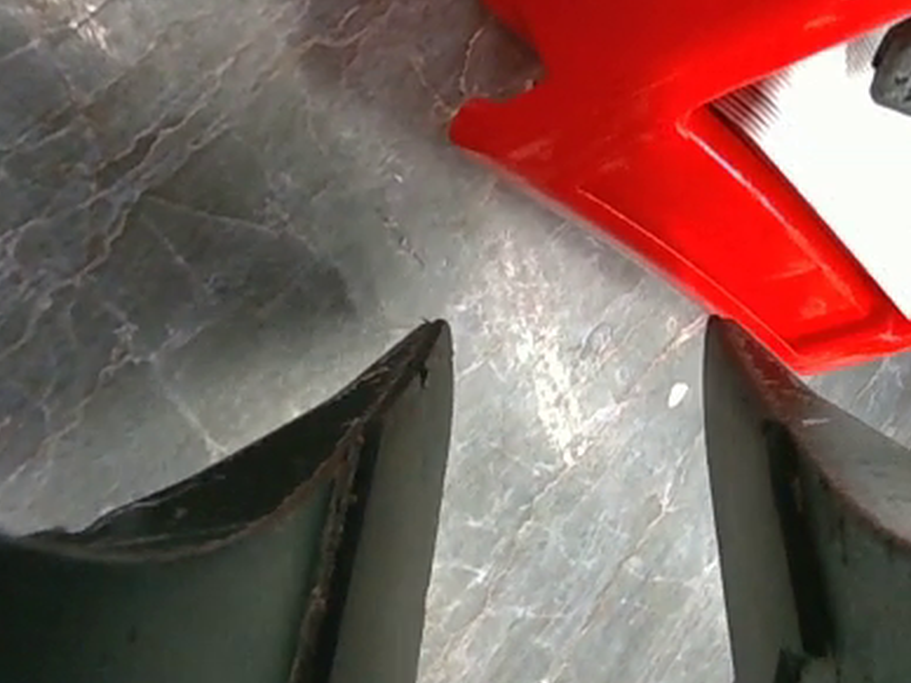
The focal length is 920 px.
Prompt: gap between jaw tips and the thin whitish credit card at (888,179) in meters?
Response: about 0.061 m

